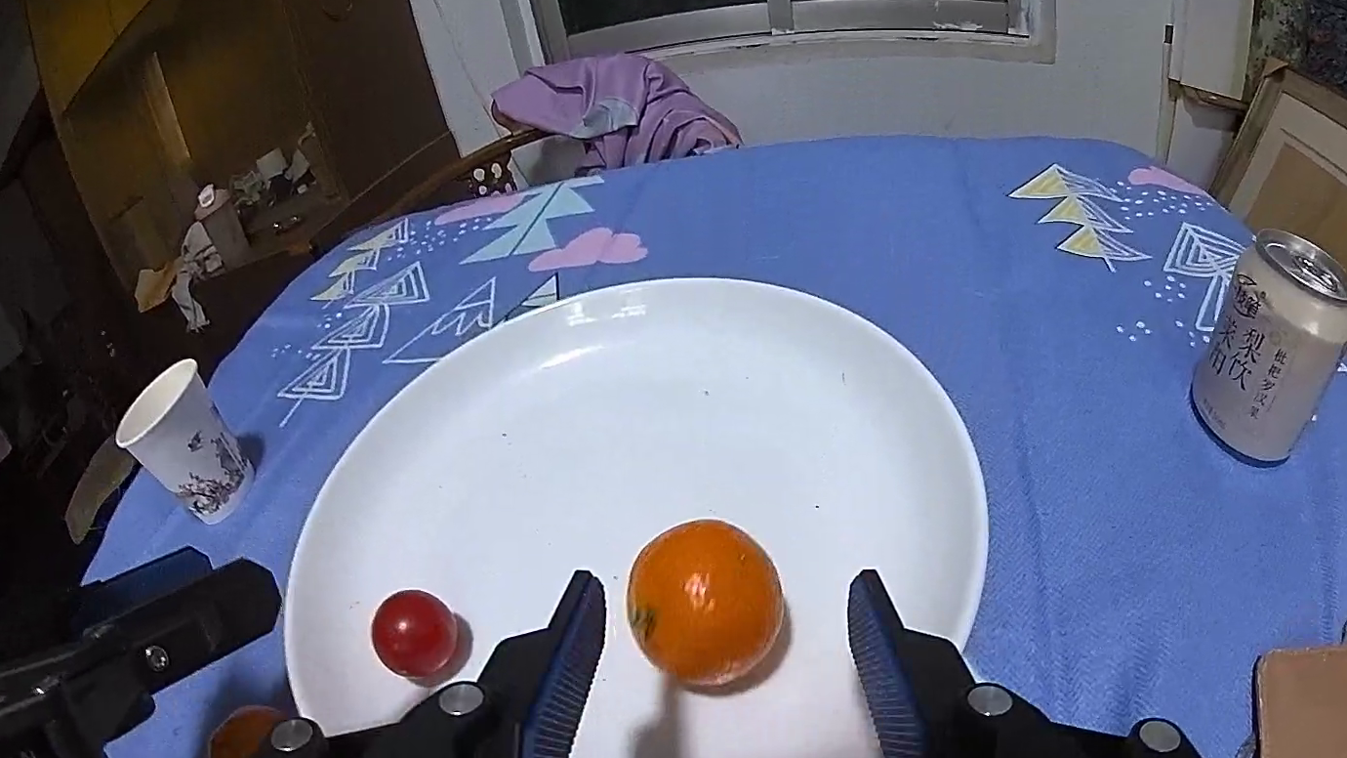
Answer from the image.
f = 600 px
Any idea how wide the orange @ x=707, y=603 is (millimeters)? Reply in plain English.
That'd be about 43 millimetres.
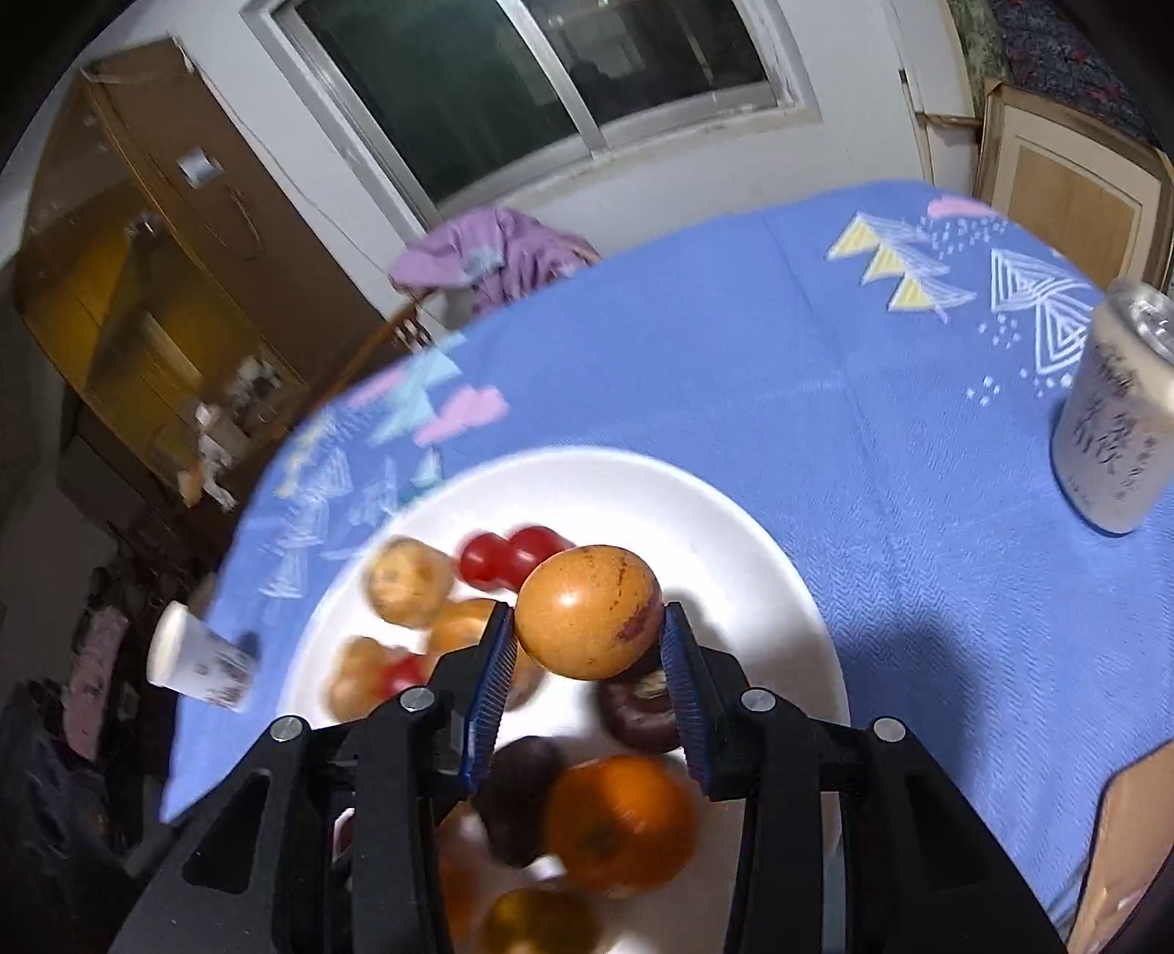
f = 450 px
Any idea how wide the larger orange-brown fruit @ x=587, y=610 is (millimeters)? Reply in plain English.
That'd be about 39 millimetres.
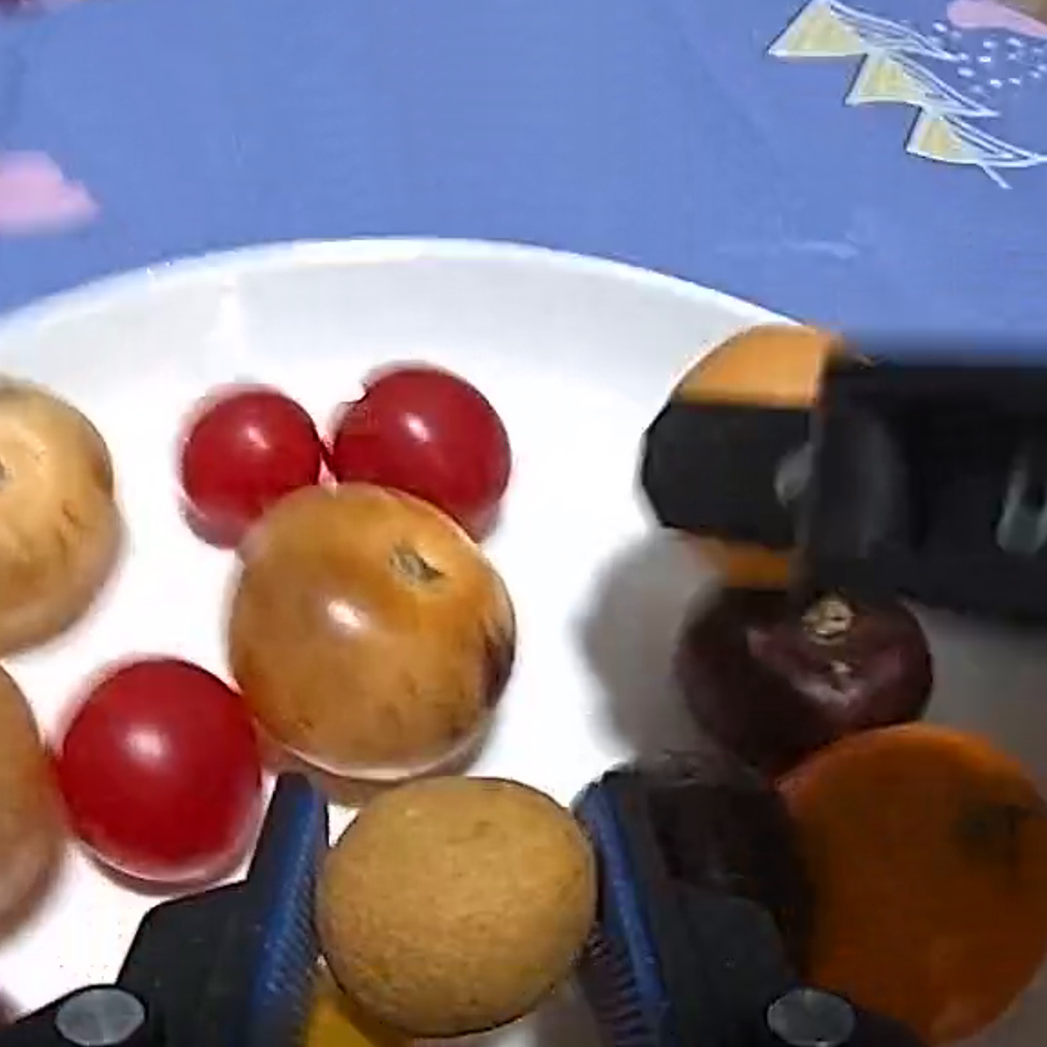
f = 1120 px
Any idea how wide the brown fruit @ x=371, y=629 is (millimeters)? Reply in plain English.
That'd be about 41 millimetres.
